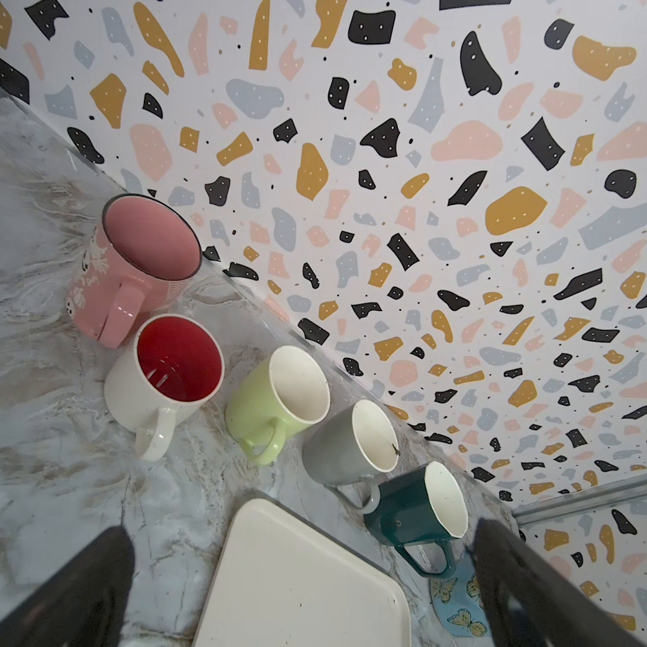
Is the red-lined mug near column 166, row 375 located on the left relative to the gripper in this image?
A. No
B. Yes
B
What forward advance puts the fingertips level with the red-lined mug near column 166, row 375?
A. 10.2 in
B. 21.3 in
A
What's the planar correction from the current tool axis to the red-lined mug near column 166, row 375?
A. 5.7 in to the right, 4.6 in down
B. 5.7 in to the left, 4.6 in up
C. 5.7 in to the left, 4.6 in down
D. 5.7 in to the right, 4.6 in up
C
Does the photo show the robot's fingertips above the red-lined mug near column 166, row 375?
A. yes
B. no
B
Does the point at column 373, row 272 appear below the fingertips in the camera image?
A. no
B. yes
A
